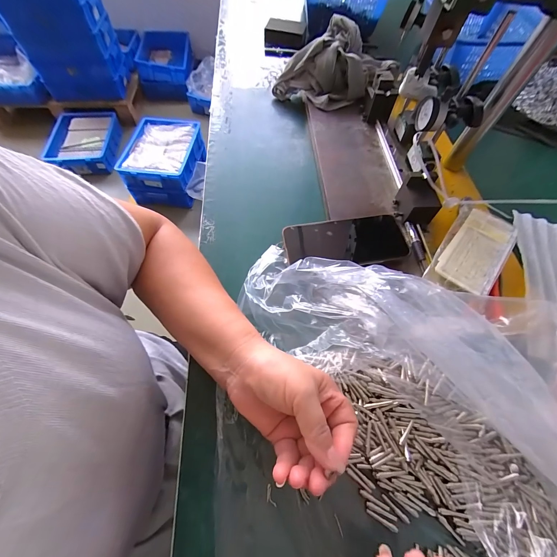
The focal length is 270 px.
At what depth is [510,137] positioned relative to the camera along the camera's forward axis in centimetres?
51.3

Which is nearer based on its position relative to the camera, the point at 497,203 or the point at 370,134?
the point at 497,203

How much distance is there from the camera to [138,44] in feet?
7.055

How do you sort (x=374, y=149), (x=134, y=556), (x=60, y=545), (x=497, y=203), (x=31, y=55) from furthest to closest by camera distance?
(x=31, y=55) > (x=374, y=149) > (x=497, y=203) > (x=134, y=556) > (x=60, y=545)

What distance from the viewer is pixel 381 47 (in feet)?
2.323

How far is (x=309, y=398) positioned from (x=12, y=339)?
0.644 feet

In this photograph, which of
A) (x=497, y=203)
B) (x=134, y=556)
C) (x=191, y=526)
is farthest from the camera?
(x=497, y=203)

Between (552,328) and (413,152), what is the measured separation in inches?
12.11

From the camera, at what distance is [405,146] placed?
18.78 inches

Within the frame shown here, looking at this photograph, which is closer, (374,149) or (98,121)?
(374,149)

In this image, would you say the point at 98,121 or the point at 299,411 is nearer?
the point at 299,411

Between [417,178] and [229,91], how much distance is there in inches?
18.03

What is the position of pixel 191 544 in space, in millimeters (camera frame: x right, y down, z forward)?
(-75, 230, 230)

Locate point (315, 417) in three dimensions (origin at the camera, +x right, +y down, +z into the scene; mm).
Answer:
(30, 109, 210)

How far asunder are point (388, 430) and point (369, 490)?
0.056m

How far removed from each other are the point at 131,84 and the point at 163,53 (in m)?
0.535

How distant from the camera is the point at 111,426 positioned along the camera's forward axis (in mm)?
201

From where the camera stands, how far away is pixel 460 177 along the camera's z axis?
0.456 metres

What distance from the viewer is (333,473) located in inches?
8.16

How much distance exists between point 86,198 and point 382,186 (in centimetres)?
39.5

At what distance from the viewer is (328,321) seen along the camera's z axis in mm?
322

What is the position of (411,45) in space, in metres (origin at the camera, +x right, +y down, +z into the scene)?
(0.240, -0.419, 0.498)

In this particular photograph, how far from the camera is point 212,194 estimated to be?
17.42 inches
